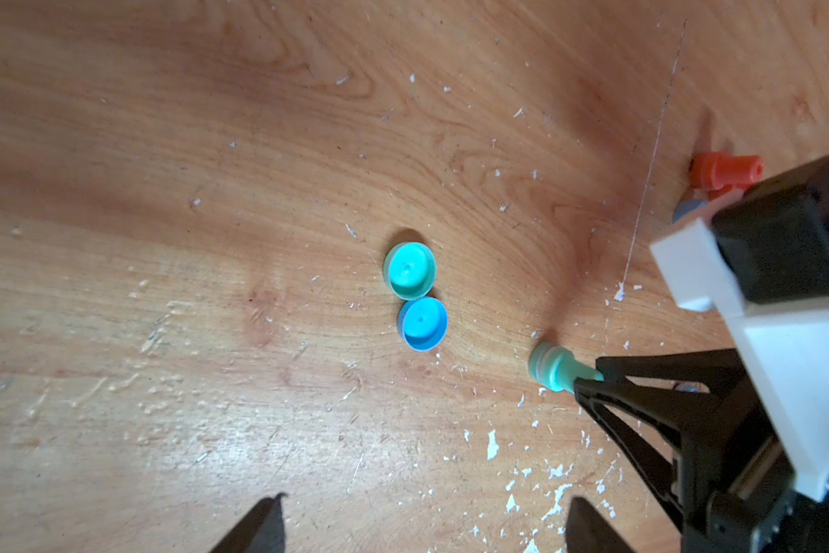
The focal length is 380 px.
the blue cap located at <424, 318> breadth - 2.7 centimetres
